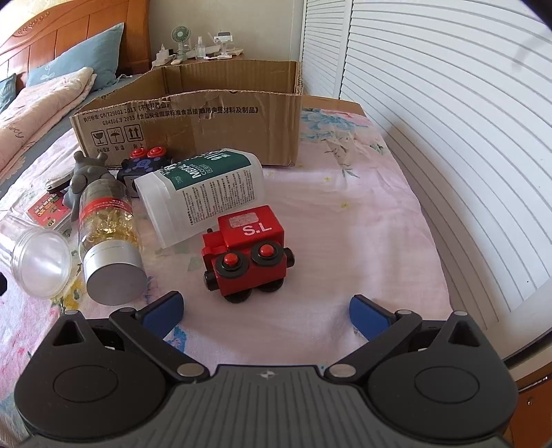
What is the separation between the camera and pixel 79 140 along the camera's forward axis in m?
0.223

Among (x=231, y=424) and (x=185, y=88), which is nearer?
(x=231, y=424)

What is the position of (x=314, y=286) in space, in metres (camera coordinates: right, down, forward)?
(0.030, 0.032, 0.160)

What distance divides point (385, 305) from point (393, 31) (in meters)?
0.547

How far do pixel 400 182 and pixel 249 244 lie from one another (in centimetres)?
18.1

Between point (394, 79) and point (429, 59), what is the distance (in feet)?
0.408

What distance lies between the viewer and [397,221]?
0.196m

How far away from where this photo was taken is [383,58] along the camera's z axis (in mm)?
424

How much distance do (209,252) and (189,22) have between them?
1.543 metres

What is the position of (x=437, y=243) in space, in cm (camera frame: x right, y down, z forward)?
(28.2, 1.2, 35.8)

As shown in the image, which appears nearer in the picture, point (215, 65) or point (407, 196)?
point (407, 196)

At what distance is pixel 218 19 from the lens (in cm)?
103.8

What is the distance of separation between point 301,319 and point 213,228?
0.083m

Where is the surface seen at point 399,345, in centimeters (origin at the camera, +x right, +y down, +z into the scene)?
(4.1, 3.3, 6.6)

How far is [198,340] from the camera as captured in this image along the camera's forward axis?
135 millimetres

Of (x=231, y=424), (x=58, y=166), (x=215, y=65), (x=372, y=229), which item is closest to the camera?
(x=231, y=424)

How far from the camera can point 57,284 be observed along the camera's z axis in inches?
5.83

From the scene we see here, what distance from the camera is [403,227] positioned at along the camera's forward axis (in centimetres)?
19.1

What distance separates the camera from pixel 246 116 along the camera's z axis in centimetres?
20.6

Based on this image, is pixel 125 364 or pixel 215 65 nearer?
pixel 125 364

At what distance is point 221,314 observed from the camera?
0.147m

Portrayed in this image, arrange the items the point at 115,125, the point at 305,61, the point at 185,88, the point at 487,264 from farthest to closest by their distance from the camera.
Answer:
the point at 305,61
the point at 185,88
the point at 487,264
the point at 115,125

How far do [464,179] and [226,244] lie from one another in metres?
0.347
